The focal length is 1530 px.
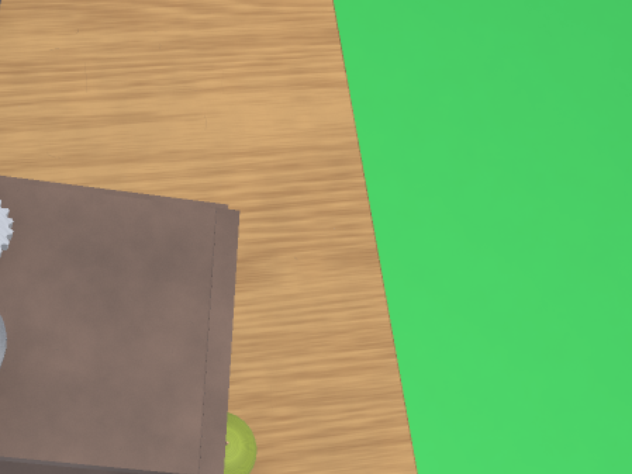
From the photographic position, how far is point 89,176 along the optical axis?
152.6cm

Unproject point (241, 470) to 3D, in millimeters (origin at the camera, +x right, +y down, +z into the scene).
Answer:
(-69, 216, 1422)

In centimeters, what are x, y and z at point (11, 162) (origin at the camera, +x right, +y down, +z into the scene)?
(-30.2, -7.4, 150.8)

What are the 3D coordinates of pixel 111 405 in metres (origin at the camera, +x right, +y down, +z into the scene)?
(-0.134, 0.111, 1.004)

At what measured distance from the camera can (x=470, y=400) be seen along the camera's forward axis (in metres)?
2.494

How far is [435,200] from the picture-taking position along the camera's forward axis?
2582 mm

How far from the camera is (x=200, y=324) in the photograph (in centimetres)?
103.7

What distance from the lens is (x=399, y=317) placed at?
250.3cm

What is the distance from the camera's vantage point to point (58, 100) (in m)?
1.540

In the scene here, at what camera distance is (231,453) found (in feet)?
4.638

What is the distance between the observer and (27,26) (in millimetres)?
1555

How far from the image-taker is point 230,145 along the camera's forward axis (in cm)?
157.6
